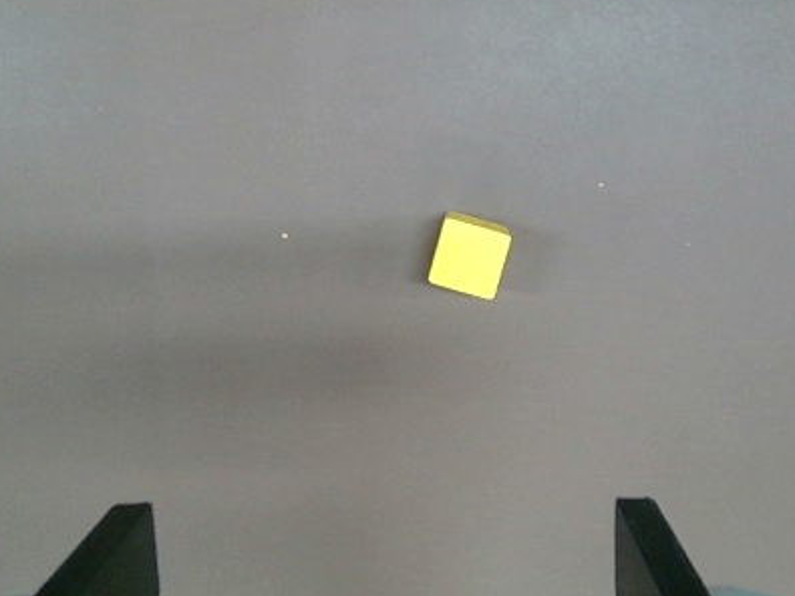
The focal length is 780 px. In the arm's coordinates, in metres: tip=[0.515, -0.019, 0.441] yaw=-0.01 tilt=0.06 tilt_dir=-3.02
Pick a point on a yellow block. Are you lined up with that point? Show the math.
Yellow block: pixel (467, 256)
Spot straight below the gripper: (451, 245)
Error right in the image ≈ 0.011 m
Error up in the image ≈ -0.008 m
Image right, in the arm's axes = (cos(yaw), sin(yaw)) = (cos(-0.01), sin(-0.01)) = (1.000, -0.010)
Image up, in the arm's axes = (-sin(yaw), cos(yaw)) = (0.010, 1.000)
Move = error right × image right + error up × image up = 0.011 × (1.000, -0.010) + (-0.008) × (0.010, 1.000) = (0.011, -0.008) m
Goal = tip + move = (0.515, -0.019) + (0.011, -0.008) = (0.526, -0.027) m
Distance to move = √(0.011² + (-0.008)²) = 0.014 m
Lined up (within 0.02 m)? 0.014 < 0.02, so yes
